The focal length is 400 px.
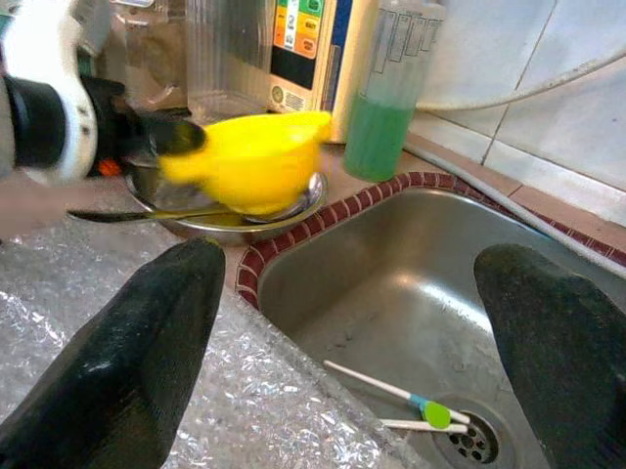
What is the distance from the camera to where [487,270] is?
9.5 cm

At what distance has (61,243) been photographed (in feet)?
0.804

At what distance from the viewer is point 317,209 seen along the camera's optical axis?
34.4cm

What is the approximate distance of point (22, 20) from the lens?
22.3 centimetres

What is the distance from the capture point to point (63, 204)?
30.4 cm

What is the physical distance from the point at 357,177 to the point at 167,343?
1.215 feet

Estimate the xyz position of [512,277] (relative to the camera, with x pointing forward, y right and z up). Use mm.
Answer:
(85, 44, -10)

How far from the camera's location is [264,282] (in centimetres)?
29.8

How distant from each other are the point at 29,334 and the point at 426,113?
0.497 metres

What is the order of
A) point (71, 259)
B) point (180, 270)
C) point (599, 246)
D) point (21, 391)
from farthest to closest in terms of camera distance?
point (599, 246), point (71, 259), point (21, 391), point (180, 270)

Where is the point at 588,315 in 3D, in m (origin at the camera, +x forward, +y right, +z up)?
(0.066, 0.047, -0.014)

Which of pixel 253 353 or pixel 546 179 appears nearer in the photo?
pixel 253 353

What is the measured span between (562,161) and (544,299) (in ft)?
1.493

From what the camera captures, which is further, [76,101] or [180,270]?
[76,101]

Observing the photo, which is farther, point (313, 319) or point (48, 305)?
point (313, 319)

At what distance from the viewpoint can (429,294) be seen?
1.623 feet

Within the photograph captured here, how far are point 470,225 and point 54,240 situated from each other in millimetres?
399

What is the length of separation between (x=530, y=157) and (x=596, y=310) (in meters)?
0.466

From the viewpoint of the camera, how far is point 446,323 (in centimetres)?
47.4

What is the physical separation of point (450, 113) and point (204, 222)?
0.377 m

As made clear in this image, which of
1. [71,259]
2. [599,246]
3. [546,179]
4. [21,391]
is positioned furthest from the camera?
[546,179]

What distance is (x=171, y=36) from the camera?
1.362ft

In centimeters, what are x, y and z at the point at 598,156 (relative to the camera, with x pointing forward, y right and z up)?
(42.3, 31.2, 8.0)
